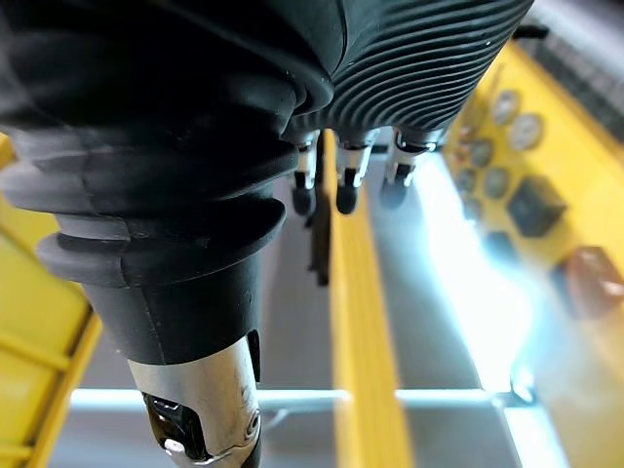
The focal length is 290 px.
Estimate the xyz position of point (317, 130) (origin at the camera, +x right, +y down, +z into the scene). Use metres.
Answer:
(0.006, -0.049, 0.124)

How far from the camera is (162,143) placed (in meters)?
0.055

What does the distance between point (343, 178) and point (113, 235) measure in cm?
13.0

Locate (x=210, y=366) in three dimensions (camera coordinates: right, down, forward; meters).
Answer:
(-0.027, 0.034, 0.083)

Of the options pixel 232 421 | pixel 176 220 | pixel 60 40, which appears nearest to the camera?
pixel 60 40

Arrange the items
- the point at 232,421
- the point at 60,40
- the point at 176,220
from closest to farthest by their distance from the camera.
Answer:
the point at 60,40
the point at 176,220
the point at 232,421

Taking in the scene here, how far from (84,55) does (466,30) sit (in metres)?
0.093

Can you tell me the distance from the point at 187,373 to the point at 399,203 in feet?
0.431

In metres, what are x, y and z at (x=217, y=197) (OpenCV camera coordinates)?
(-0.018, -0.010, 0.063)

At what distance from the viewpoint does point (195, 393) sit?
0.083 meters

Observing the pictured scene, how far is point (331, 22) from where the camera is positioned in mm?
61

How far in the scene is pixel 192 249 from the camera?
0.210 ft

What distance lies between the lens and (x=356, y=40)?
0.240ft

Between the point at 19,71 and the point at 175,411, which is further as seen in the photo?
the point at 175,411

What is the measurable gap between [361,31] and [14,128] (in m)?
0.076

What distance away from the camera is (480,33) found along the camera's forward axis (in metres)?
0.083

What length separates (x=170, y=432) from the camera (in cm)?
8.3

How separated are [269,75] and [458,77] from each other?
2.77 inches

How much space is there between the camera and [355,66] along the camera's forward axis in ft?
0.285

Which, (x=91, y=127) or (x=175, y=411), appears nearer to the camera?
(x=91, y=127)

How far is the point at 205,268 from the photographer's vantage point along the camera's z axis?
0.213 ft
